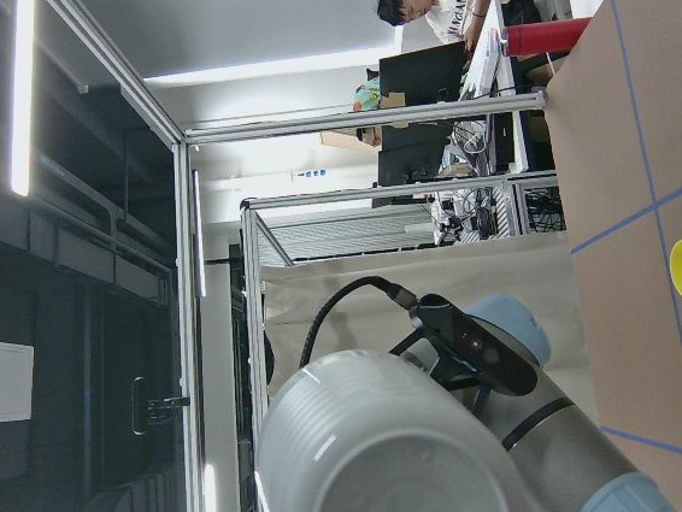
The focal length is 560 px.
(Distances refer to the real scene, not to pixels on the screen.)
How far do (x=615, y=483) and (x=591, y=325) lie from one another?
946 millimetres

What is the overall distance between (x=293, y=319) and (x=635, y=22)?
1.316m

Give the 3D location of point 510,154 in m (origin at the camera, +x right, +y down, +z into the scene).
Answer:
(0.621, -0.372, 2.061)

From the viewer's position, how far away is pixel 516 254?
1.901 meters

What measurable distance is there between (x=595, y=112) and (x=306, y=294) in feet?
3.594

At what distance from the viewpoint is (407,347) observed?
40.0cm

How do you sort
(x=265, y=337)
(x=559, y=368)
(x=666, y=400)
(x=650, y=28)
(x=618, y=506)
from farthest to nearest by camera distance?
(x=265, y=337), (x=559, y=368), (x=666, y=400), (x=650, y=28), (x=618, y=506)

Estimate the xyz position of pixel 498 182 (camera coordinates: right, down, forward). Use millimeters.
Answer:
(556, -260, 1984)

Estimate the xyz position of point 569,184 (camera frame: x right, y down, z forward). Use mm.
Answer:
(523, -163, 1288)

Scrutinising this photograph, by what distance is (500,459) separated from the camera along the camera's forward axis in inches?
8.59

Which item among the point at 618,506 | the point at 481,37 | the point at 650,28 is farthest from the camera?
the point at 481,37

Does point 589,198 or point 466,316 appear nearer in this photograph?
point 466,316

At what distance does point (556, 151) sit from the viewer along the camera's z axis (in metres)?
1.343

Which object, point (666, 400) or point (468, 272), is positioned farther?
point (468, 272)

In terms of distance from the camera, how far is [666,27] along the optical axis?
0.842 m

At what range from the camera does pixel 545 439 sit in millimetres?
389

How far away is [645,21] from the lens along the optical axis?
90.0 centimetres

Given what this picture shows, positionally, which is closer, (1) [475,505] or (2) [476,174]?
(1) [475,505]

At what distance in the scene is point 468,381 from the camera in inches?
14.95

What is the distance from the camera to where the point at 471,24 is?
270.5 cm

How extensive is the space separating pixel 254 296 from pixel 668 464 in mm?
1295

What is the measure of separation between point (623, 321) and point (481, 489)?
100.3 centimetres

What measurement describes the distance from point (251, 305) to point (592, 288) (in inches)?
42.99
